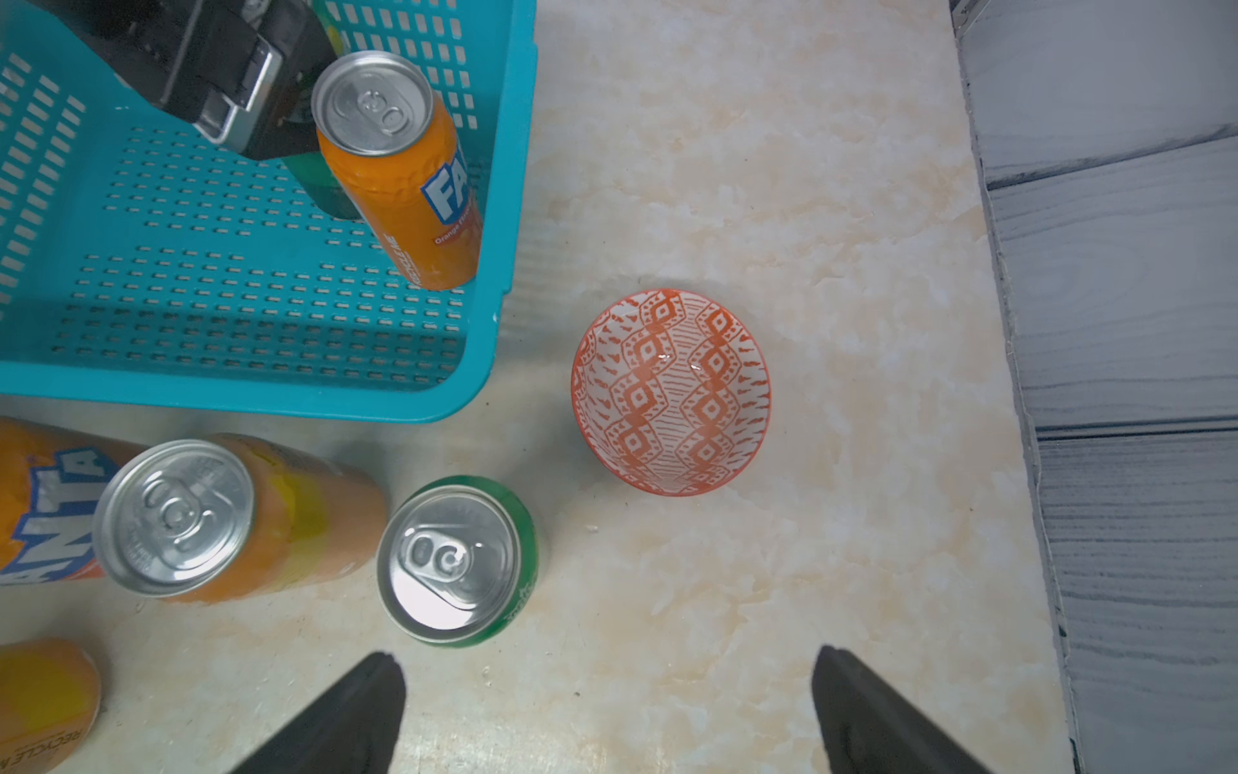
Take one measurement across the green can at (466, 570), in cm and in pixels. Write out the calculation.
Actual size ≈ 6.0 cm
Opposite edges: (401, 505), (513, 617)
Size in pixels = √((513 − 401)² + (617 − 505)²) = 158 px
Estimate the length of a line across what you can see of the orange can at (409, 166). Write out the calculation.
Actual size ≈ 5.9 cm
Opposite edges: (350, 197), (457, 141)
Size in pixels = √((457 − 350)² + (197 − 141)²) = 121 px
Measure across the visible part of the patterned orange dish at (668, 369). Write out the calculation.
Actual size ≈ 11.5 cm
Opposite edges: (572, 392), (770, 392)
Size in pixels = 770 − 572 = 198 px
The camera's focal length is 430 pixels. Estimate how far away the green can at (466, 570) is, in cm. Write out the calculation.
Depth = focal length × actual size / size in pixels = 430 × 6.0 / 158 = 16.3 cm
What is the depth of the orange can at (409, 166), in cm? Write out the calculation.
Depth = focal length × actual size / size in pixels = 430 × 5.9 / 121 = 21.0 cm
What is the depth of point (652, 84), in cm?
36.1
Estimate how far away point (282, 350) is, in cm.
28.7
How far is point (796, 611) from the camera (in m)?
0.279
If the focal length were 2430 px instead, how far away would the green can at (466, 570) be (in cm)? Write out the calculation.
Depth = focal length × actual size / size in pixels = 2430 × 6.0 / 158 = 92.3 cm
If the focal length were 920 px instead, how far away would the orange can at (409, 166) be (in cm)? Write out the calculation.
Depth = focal length × actual size / size in pixels = 920 × 5.9 / 121 = 44.9 cm
